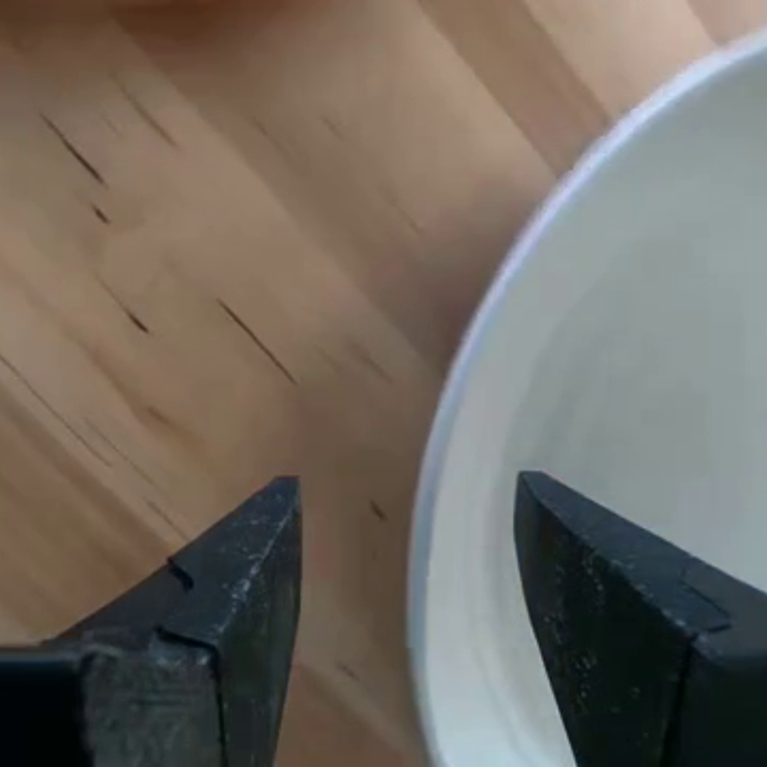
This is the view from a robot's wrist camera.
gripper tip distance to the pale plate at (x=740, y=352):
9 cm
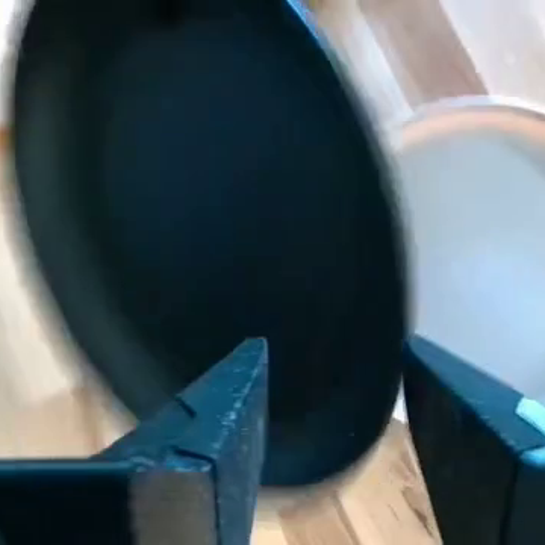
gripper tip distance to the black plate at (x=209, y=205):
8 cm
